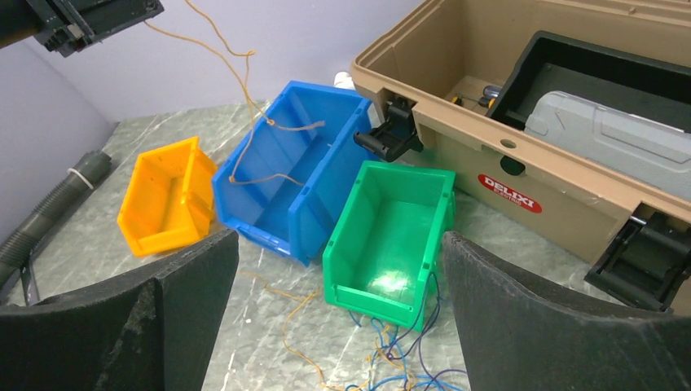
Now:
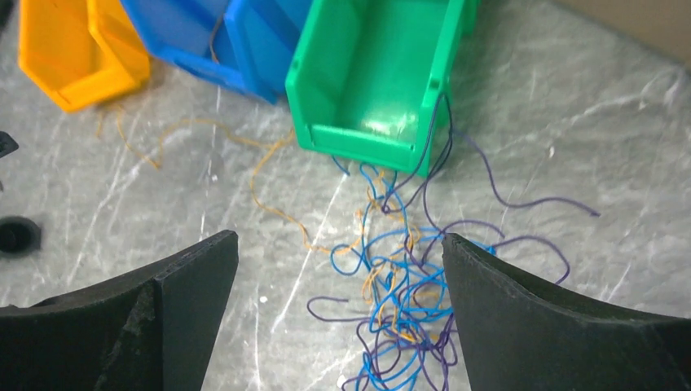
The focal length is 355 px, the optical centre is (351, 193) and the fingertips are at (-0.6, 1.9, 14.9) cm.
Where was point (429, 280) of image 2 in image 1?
out of view
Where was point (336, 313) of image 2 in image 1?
out of view
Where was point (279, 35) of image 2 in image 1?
[319, 222]
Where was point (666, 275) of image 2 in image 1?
out of view
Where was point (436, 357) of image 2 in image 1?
out of view
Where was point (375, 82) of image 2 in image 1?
[382, 257]
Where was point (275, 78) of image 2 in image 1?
[311, 249]
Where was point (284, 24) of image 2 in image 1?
[324, 215]
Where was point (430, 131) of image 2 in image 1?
[424, 297]
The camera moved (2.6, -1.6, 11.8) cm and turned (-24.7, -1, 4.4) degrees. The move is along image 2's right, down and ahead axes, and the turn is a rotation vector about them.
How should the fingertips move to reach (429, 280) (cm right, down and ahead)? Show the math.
In image 1: out of view, so can't triangulate
Depth by eye ≈ 30.0 cm
Right of the camera = (x - centre x) · depth / focal length = (429 - 351) · 30.0 / 355 = 6.6 cm
Down from the camera = (y - centre y) · depth / focal length = (280 - 193) · 30.0 / 355 = 7.4 cm
From the fingertips = (right, down, depth) - fingertips = (6.6, 7.4, 30.0) - (-0.6, 1.9, 14.9) = (7.2, 5.5, 15.1) cm
Between the fingers? no
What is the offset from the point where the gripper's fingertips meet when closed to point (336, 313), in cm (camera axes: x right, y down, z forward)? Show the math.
In image 1: out of view, so can't triangulate
Depth by eye ≈ 32.2 cm
Right of the camera = (x - centre x) · depth / focal length = (336 - 351) · 32.2 / 355 = -1.4 cm
Down from the camera = (y - centre y) · depth / focal length = (313 - 193) · 32.2 / 355 = 10.9 cm
From the fingertips = (right, down, depth) - fingertips = (-1.4, 10.9, 32.2) - (-0.6, 1.9, 14.9) = (-0.8, 9.0, 17.3) cm
Between the fingers? no
